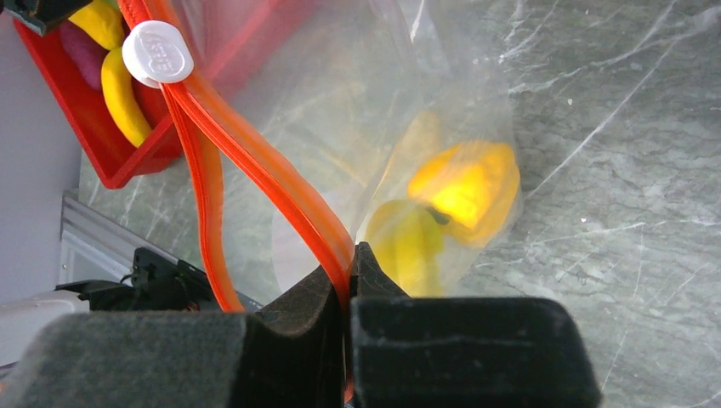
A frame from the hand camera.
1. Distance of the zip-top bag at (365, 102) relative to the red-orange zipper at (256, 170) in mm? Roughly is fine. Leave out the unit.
323
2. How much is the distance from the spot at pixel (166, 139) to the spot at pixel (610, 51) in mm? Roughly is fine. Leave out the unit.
469
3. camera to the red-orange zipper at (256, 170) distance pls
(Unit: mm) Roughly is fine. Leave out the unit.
96
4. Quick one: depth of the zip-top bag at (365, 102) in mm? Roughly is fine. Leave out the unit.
402
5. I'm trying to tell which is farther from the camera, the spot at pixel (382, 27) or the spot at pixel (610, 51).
spot at pixel (382, 27)
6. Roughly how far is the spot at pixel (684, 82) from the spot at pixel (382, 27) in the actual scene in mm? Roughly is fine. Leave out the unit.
271
